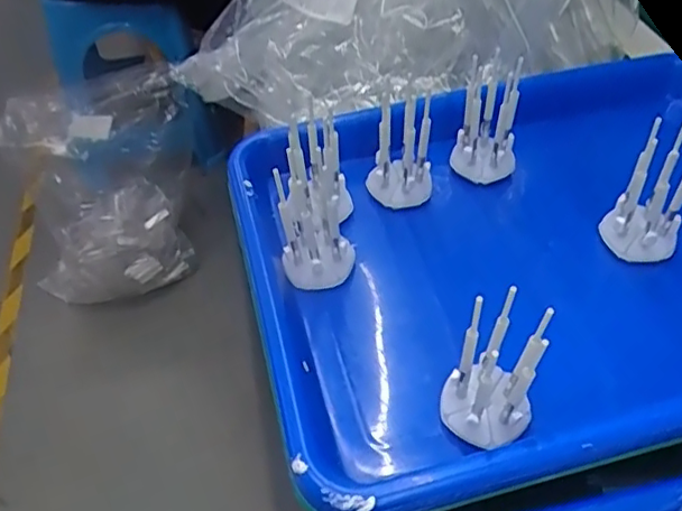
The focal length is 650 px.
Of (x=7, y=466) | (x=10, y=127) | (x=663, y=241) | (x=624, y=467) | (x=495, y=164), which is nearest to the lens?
(x=624, y=467)

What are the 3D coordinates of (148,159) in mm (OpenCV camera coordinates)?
(-367, -183, 1241)

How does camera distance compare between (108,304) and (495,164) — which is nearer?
(495,164)

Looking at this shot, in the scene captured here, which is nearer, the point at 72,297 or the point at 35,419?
the point at 35,419

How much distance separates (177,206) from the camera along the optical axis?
137.5cm

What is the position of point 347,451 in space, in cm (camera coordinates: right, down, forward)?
(0.3, 8.8, 29.1)

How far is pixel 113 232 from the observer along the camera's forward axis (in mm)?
1265

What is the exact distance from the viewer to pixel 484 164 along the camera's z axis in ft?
1.31

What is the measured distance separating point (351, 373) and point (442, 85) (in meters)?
0.22

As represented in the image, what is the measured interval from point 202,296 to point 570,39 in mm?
1034

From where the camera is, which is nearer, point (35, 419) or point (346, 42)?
point (346, 42)

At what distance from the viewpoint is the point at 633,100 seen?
1.423 feet

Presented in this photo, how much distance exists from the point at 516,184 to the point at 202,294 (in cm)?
107.3

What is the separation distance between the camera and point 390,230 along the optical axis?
383 millimetres

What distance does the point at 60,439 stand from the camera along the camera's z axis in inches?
45.65

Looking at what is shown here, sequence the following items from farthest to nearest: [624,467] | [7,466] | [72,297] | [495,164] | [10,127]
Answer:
[72,297], [10,127], [7,466], [495,164], [624,467]

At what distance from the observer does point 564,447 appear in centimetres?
26.3

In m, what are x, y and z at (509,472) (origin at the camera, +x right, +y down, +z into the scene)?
(0.068, 0.087, 0.262)

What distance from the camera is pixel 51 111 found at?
4.003 ft

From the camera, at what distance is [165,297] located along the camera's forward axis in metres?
1.41

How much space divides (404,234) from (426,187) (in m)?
0.04

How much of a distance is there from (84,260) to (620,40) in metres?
1.09

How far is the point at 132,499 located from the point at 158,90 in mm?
733
